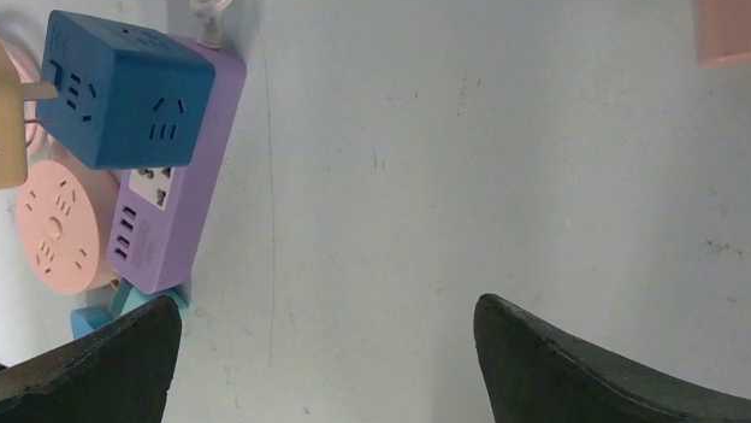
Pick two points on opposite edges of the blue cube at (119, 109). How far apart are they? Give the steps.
Real span ≈ 7.5 cm
Edges: (107, 167), (137, 26)
Apparent span = √((137 - 107)² + (167 - 26)²) = 144 px
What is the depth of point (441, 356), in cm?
27.4
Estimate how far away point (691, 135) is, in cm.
20.2
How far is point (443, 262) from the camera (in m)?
0.264
